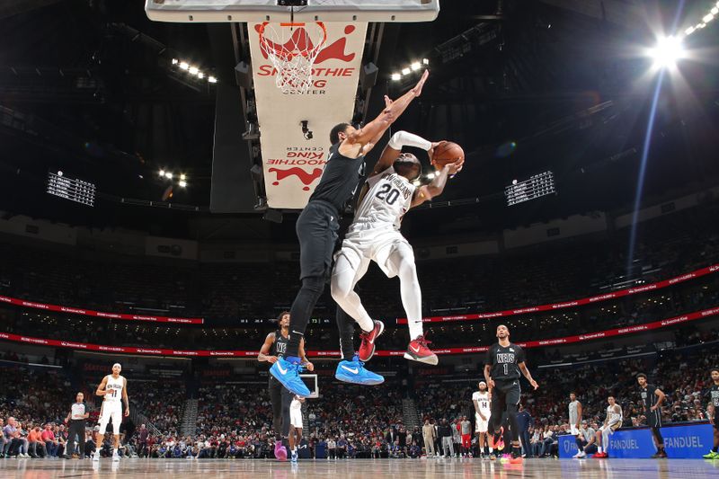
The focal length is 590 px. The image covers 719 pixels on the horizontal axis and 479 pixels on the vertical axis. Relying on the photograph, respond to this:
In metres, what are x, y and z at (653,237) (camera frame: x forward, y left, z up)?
(28.81, -14.48, 0.09)

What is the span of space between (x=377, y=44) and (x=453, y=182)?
77.0 ft

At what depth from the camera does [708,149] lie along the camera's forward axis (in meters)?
25.0

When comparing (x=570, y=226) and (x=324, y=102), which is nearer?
(x=324, y=102)

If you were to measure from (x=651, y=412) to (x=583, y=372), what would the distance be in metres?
16.9

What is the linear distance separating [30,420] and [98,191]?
33.3 ft

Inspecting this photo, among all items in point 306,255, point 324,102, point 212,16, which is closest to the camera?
point 306,255

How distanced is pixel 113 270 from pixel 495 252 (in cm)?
2136

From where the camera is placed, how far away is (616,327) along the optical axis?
27328 mm

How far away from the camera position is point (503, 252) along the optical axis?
3341cm

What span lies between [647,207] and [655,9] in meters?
16.6

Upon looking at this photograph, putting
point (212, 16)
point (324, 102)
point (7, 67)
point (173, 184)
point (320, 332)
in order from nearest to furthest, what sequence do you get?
point (212, 16)
point (324, 102)
point (7, 67)
point (173, 184)
point (320, 332)

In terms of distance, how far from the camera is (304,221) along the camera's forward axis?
4230mm

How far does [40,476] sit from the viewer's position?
3.65m

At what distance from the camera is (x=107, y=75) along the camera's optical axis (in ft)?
60.6

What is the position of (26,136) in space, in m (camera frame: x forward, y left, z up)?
(23.02, 13.08, 4.06)

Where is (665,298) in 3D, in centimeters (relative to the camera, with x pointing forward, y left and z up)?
(2741, -1432, -278)

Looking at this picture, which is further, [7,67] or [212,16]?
[7,67]

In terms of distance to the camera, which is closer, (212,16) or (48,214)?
(212,16)

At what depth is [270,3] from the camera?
5227 millimetres

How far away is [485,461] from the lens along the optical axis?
30.4ft

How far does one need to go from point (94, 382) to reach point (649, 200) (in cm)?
2902

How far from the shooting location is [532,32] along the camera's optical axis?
17.4 meters
